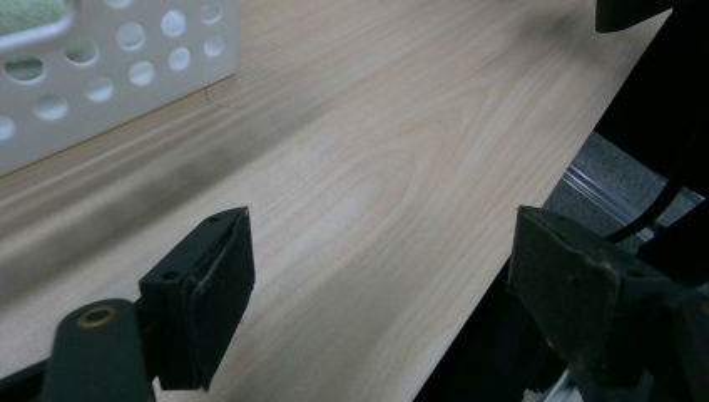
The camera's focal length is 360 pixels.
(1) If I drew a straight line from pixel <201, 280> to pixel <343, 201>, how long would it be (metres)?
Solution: 0.087 m
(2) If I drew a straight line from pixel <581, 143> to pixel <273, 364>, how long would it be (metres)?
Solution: 0.203 m
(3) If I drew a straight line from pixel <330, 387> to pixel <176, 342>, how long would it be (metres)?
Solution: 0.065 m
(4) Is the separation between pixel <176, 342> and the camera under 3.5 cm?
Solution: no
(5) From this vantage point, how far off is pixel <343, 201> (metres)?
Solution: 0.150 m
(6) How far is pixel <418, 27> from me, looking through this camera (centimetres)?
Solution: 22.8 cm
